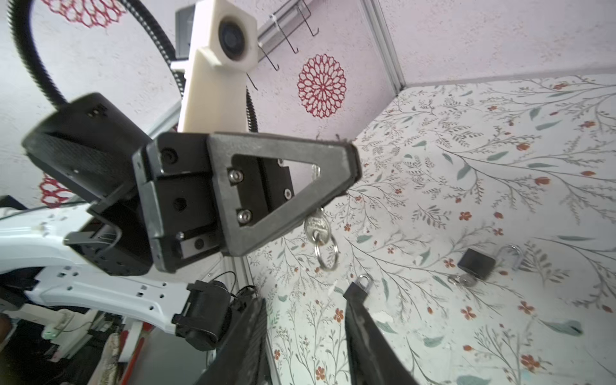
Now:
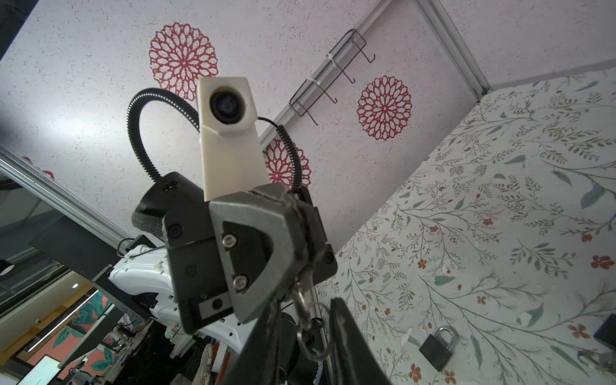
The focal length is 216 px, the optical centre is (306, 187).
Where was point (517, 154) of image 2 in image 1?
[421, 139]
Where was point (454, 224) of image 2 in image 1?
[374, 193]
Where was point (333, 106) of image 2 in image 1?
[274, 73]
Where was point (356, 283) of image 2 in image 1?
[289, 249]
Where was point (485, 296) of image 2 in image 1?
[393, 247]
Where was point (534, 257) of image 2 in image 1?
[427, 216]
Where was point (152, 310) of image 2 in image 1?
[30, 293]
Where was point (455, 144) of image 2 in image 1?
[378, 129]
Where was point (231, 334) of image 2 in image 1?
[152, 308]
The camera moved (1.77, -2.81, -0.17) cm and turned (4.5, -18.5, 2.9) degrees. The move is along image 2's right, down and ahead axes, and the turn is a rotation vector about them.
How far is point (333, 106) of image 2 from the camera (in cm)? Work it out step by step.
Match in image 1: (274, 73)
Lens distortion: small, but non-square pixels can throw off triangulation
Depth ≈ 62.4 cm
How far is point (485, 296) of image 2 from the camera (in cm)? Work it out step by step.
Match in image 1: (393, 247)
Lens distortion: small, but non-square pixels can throw off triangulation
Depth ≈ 29.8 cm
